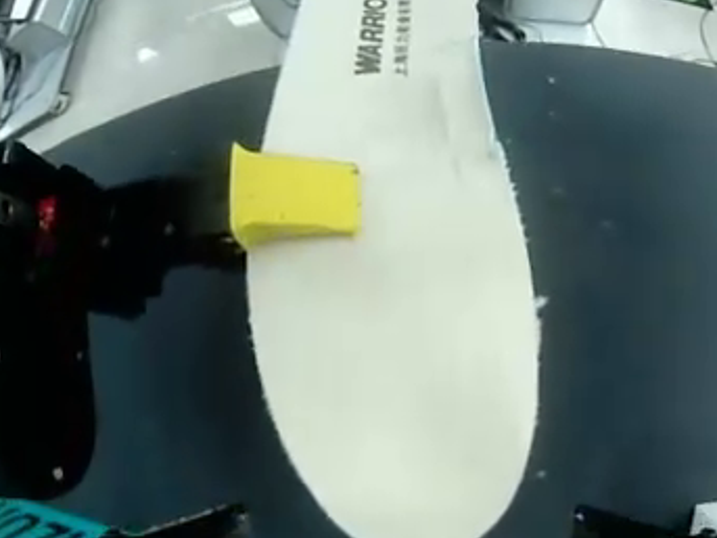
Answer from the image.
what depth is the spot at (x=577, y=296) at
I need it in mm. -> I'd estimate 266mm.
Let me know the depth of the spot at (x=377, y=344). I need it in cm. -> Close to 12.2cm.
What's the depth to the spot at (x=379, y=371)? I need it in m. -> About 0.121m.
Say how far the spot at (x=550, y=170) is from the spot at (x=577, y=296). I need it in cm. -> Roughly 8.8cm.
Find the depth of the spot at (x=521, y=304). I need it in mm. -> It's about 121mm away.
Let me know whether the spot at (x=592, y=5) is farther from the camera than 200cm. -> No.
